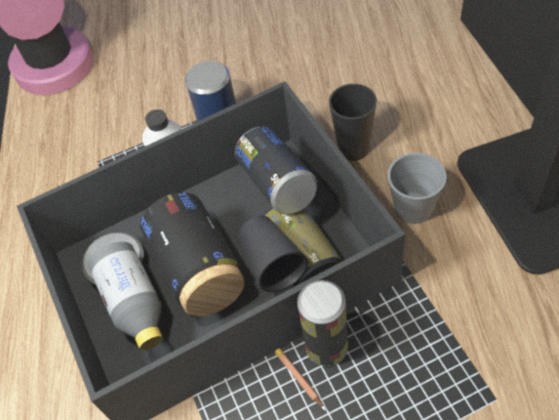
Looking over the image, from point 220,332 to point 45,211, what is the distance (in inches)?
12.64

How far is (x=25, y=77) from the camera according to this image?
1159 mm

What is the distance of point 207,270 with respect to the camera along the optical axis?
823 millimetres

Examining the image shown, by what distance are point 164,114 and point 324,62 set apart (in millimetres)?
329

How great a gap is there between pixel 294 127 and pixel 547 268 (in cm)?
40.1

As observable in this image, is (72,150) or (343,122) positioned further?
(72,150)

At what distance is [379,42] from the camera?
1169 mm

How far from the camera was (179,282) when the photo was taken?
32.67 inches

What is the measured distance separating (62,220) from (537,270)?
2.094 ft

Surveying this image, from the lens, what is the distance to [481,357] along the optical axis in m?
0.844

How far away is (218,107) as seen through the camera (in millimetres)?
1006

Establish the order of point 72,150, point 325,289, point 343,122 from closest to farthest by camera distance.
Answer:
point 325,289, point 343,122, point 72,150

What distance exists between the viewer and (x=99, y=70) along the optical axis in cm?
120.1

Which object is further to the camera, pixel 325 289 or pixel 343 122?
pixel 343 122

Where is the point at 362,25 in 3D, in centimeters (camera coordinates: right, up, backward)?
(14.4, 31.9, -119.6)

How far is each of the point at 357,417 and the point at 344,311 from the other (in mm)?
146

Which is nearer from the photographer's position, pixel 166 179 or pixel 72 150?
pixel 166 179

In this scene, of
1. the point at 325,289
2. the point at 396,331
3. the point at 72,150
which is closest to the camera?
the point at 325,289

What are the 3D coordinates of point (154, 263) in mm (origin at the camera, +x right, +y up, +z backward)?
(-175, -75, -965)

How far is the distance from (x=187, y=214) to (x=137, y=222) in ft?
0.533

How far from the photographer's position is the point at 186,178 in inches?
39.88

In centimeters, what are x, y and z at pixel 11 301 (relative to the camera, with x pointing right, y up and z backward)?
(-37.3, -12.7, -95.9)

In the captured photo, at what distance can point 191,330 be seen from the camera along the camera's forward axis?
0.902m
